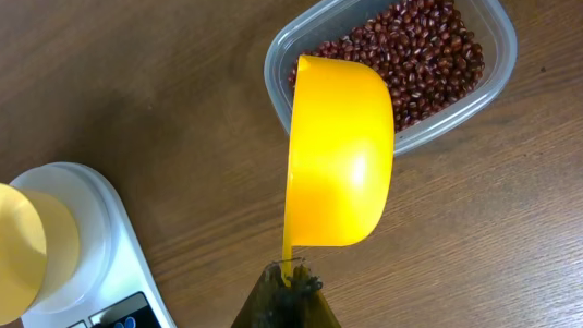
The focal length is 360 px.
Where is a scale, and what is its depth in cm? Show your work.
Position in the image: (108, 296)
Opposite edges: (86, 166), (100, 324)
Apparent size = √((100 - 86)² + (324 - 166)²) = 159 px
Physical size ≈ 15.5 cm
Distance from the camera = focal length × physical size / apparent size = 360 × 15.5 / 159 = 35.1 cm
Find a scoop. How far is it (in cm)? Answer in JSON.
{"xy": [342, 126], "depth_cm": 9.7}
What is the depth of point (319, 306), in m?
0.069
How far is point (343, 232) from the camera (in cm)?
10.2
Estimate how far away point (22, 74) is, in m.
0.419
